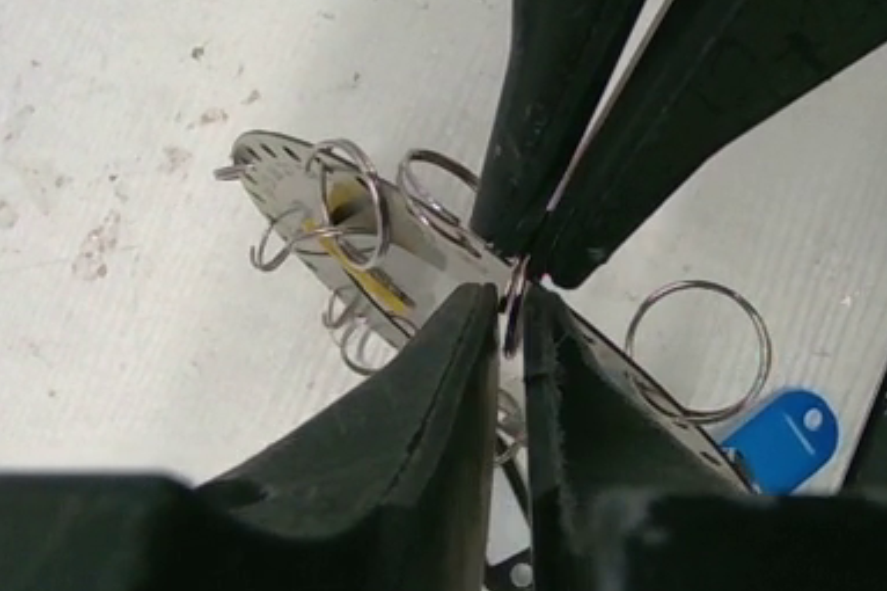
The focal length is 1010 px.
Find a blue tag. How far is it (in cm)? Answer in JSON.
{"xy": [786, 436], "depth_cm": 27.7}
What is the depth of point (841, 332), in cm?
28.2
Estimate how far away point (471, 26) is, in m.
0.299
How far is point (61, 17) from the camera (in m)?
0.308
